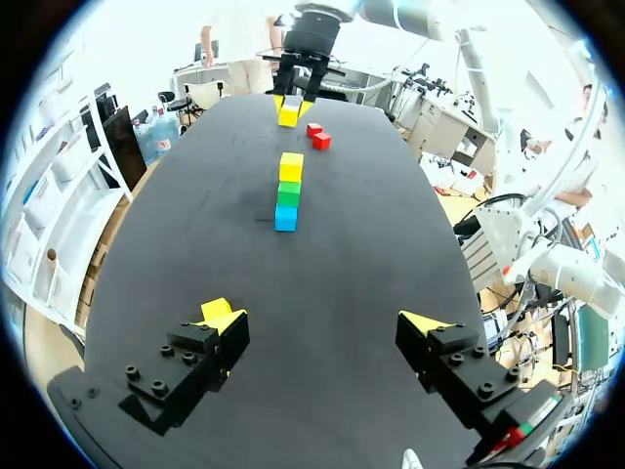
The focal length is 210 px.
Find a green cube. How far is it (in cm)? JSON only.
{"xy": [289, 191], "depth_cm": 27.7}
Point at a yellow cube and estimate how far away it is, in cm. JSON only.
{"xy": [291, 161], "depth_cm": 26.9}
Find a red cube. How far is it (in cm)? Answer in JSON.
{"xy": [322, 141], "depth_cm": 43.9}
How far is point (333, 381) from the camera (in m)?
0.201
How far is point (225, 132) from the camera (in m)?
0.462
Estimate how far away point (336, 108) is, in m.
0.653
